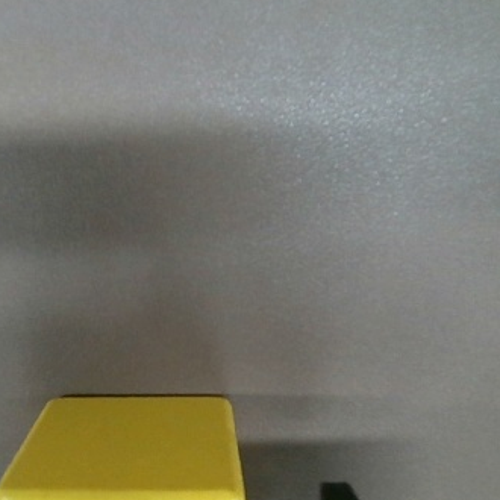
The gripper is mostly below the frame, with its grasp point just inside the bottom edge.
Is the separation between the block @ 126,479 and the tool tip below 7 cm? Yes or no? yes
